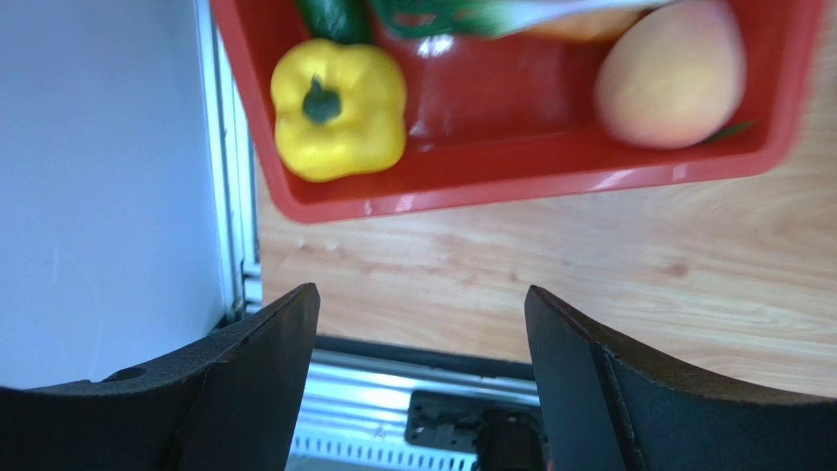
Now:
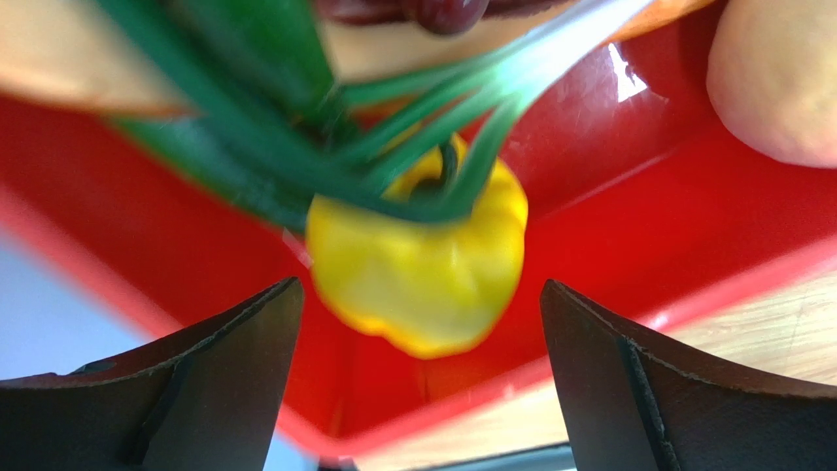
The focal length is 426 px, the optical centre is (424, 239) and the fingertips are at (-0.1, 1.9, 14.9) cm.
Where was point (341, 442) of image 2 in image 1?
[302, 204]
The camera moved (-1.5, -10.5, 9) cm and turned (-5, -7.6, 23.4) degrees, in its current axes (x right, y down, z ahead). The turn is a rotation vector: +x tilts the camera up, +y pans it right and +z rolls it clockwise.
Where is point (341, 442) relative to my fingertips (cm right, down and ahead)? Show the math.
Same point in image 1: (302, 204)
Lens distortion: small
Corrected for the turn = (302, 204) rotated by (5, 7.6, -23.4) degrees = (348, 208)
Disparity in y = 208 - 442 = -234 px
Pixels from centre = 208 - 239 = -31 px
Depth = (focal length × move down - pixels from centre × move ahead) / disparity = (426 × (-10.5) - (-31) × 9) / (-234) = (-4473 - (-279)) / (-234) = -4194 / (-234) = 17.9 cm
Right of the camera = (x - centre x) × depth / focal length = (341 - 424) × 17.9 / 426 = -3.5 cm
Down from the camera = (y - centre y) × depth / focal length = (442 - 239) × 17.9 / 426 = 8.5 cm
Offset = (right, down, depth) - fingertips = (-3.5, 8.5, 17.9) - (-0.1, 1.9, 14.9) = (-3.4, 6.6, 3.0) cm
Between the fingers? no
